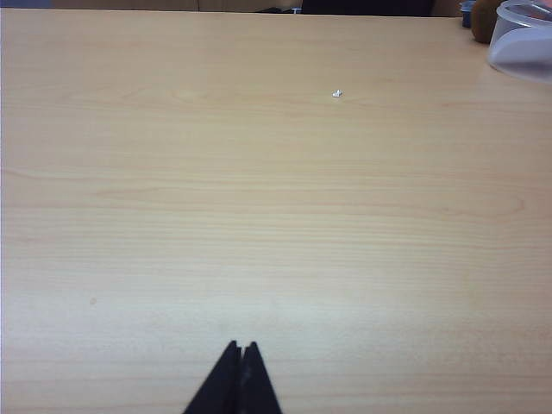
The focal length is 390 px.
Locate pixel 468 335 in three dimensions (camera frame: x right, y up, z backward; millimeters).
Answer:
(110, -76, -230)

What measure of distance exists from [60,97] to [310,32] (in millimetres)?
432

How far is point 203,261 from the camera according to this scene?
10.68 inches

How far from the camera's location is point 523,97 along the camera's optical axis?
499 millimetres

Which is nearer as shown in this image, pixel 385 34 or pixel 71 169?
pixel 71 169

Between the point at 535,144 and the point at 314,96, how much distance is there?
24.7 cm

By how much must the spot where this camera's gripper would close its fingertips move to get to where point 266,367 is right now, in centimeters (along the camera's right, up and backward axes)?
(0.1, -5.0, -11.7)

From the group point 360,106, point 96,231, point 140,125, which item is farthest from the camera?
point 360,106

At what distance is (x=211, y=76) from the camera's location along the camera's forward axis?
537mm

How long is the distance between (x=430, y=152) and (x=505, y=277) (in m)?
0.161

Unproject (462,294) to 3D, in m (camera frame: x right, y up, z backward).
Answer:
(0.117, -0.057, -0.253)

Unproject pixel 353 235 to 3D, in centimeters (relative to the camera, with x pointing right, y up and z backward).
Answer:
(5.4, -2.3, -29.4)

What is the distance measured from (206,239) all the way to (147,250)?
0.041 meters

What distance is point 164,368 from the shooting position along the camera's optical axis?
21.1 centimetres

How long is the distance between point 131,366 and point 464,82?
524 mm

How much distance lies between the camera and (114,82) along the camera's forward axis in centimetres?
51.3

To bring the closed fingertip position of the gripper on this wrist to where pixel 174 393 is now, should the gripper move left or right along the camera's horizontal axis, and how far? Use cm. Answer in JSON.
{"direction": "left", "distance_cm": 4.5}

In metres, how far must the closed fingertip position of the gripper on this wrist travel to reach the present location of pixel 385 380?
0.141

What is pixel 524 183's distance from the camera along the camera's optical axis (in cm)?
35.1

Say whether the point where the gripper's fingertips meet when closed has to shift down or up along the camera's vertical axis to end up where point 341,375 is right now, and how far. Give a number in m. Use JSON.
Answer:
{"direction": "down", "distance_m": 0.053}

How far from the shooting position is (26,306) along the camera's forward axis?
9.48 inches

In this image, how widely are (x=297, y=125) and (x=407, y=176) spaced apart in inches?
5.34

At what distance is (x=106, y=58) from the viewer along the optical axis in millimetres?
583

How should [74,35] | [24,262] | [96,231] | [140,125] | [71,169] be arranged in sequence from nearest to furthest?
[24,262] → [96,231] → [71,169] → [140,125] → [74,35]

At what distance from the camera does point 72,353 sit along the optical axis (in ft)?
0.714

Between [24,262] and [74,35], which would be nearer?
[24,262]

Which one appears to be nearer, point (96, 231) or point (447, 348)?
point (447, 348)
